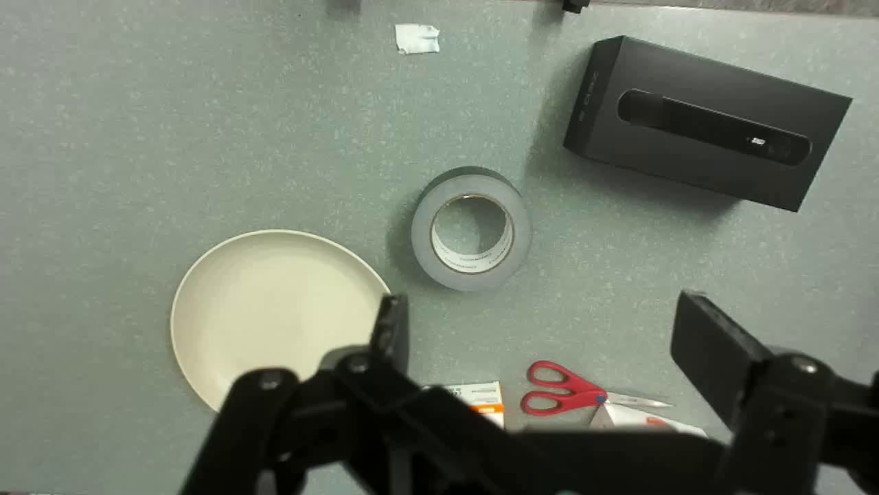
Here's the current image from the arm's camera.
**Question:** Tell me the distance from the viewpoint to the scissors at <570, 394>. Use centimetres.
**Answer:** I'd estimate 59.5 centimetres.

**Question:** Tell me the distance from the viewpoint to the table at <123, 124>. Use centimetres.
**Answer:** I'd estimate 50.0 centimetres.

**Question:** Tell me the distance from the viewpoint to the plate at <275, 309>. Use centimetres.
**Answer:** I'd estimate 55.9 centimetres.

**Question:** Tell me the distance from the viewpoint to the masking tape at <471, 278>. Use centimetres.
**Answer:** I'd estimate 49.7 centimetres.

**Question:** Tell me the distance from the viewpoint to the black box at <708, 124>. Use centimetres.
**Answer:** I'd estimate 41.5 centimetres.

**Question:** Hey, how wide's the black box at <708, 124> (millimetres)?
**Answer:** Best guess: 97 millimetres.

